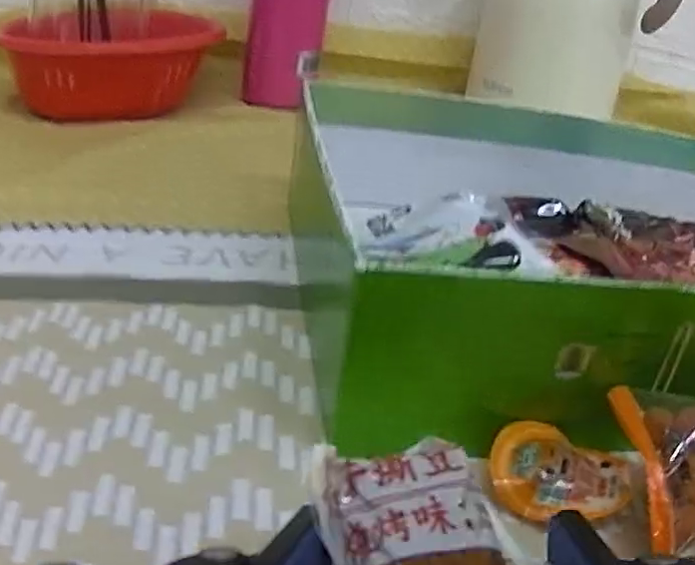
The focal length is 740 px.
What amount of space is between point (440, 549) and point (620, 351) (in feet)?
0.418

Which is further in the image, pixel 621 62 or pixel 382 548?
pixel 621 62

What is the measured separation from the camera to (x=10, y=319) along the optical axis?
280 millimetres

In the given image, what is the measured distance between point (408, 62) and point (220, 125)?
221 mm

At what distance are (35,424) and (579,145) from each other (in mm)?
328

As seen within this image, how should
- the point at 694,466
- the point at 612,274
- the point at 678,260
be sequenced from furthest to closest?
1. the point at 678,260
2. the point at 612,274
3. the point at 694,466

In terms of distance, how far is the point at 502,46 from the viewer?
589 mm

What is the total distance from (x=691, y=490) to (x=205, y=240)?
0.252 m

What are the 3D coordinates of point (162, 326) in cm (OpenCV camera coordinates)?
(-7.4, 1.7, 28.9)

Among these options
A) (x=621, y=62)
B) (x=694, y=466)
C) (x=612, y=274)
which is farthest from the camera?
(x=621, y=62)

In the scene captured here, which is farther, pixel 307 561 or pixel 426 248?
pixel 426 248

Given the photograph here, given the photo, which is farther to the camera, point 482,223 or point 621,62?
point 621,62

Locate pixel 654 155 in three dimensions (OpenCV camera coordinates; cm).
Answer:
(18.5, -8.1, 42.2)

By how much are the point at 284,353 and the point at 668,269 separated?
0.176 meters

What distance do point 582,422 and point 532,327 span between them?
4.7 centimetres

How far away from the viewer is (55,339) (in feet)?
0.893

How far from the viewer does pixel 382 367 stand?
0.217m

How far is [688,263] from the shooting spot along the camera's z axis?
0.327 meters

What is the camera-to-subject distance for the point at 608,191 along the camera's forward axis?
0.430 metres

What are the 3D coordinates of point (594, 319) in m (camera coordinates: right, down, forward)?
(0.075, 0.011, 0.218)

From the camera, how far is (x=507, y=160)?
41.2 cm

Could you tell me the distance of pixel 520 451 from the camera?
223 millimetres

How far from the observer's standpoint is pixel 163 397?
0.820ft
